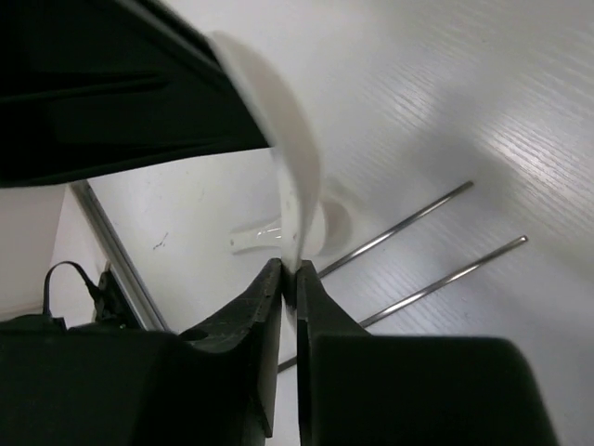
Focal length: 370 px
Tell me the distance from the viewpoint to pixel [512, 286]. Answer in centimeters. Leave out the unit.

19.0

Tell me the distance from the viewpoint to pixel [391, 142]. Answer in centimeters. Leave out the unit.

23.2

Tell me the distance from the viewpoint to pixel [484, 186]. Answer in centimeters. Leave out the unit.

19.7

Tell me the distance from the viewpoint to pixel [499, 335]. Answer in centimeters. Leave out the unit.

19.5

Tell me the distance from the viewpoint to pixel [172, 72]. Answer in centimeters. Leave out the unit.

10.3

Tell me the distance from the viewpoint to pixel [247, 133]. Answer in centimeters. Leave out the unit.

11.5

